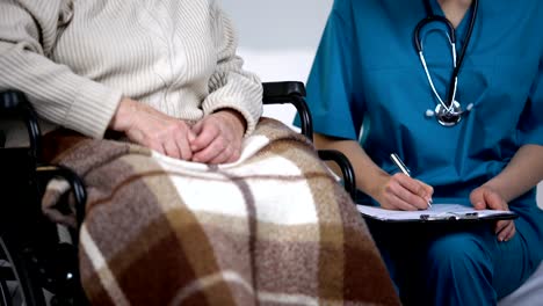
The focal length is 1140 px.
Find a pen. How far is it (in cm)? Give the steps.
Position in the image: (403, 168)
Opposite edges: (392, 153), (431, 206)
Apparent span = √((431 - 392)² + (206 - 153)²) = 66 px
Physical span ≈ 12.8 cm
Distance = focal length · physical span / apparent span = 1140 · 12.8 / 66 = 221.1 cm
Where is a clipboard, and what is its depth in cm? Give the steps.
Position in the image: (435, 215)
Opposite edges: (359, 211), (518, 216)
Apparent span = √((518 - 359)² + (216 - 211)²) = 159 px
Physical span ≈ 27.2 cm
Distance = focal length · physical span / apparent span = 1140 · 27.2 / 159 = 195.0 cm
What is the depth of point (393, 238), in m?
2.192
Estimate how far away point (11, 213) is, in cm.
183.1
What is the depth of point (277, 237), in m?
1.662
